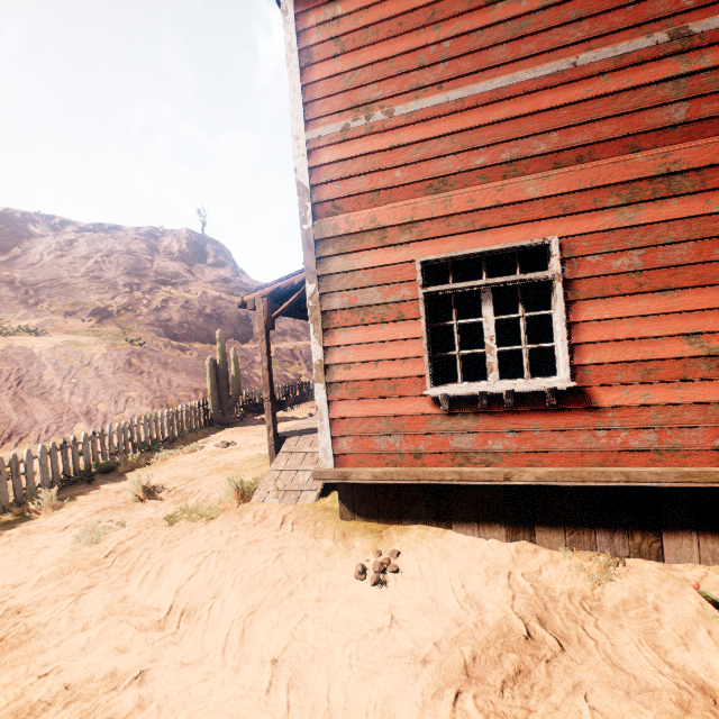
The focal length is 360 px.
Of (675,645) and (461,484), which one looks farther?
(461,484)

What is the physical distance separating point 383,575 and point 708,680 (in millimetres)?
2366

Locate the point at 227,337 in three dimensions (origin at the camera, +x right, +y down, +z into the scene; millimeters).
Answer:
(-10448, -1734, 28453)

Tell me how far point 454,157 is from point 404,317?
5.83ft

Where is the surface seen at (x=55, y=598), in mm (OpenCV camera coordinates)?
(-3046, 2393, 3604)

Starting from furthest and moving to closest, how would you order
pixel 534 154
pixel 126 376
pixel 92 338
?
pixel 92 338
pixel 126 376
pixel 534 154

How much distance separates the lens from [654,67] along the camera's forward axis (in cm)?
335

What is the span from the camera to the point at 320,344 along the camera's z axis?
4.30 metres

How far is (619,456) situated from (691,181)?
264 centimetres

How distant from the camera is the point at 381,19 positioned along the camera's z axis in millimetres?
4023

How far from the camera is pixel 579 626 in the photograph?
281 centimetres

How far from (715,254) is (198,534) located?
20.2ft

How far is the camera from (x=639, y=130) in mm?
3383

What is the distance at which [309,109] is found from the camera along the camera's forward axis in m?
4.30

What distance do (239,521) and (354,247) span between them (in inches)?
148

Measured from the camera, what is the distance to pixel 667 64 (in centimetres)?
332

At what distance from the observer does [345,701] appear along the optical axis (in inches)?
93.5

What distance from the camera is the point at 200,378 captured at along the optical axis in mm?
17500

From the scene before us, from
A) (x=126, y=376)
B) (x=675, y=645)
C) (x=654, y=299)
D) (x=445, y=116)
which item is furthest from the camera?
(x=126, y=376)

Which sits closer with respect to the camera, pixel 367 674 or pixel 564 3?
pixel 367 674

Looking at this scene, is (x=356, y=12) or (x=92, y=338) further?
(x=92, y=338)

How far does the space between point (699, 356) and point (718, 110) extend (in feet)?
7.24

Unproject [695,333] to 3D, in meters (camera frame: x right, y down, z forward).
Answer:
(3.10, -0.24, 3.31)
